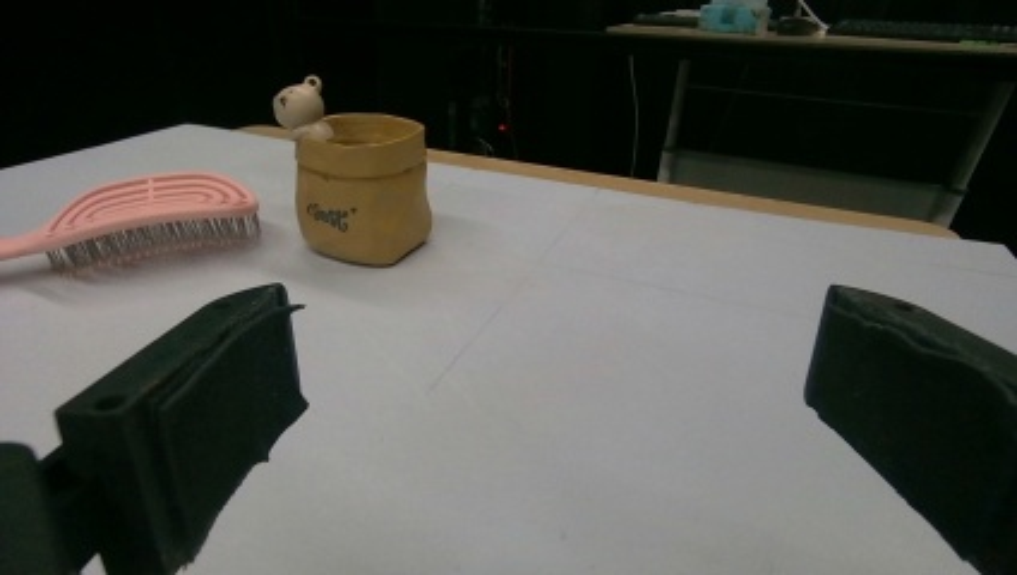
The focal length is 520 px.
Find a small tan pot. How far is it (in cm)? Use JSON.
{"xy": [360, 171], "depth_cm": 28.9}
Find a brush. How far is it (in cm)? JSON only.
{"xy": [157, 214], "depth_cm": 30.5}
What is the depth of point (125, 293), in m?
0.292
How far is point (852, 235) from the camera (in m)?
0.374
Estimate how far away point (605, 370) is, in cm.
24.2
